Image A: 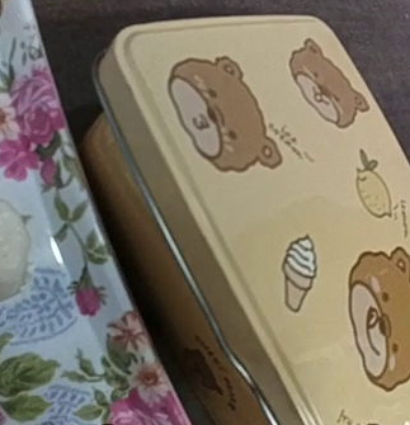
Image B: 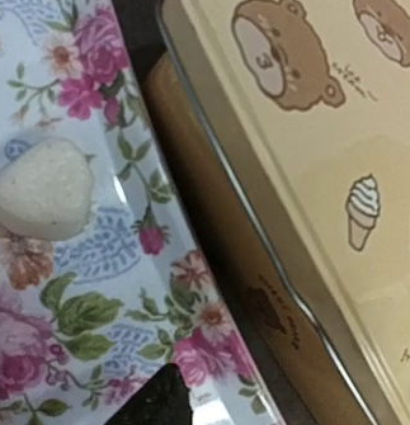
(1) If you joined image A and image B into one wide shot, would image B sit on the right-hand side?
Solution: no
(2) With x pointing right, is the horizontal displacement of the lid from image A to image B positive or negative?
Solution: positive
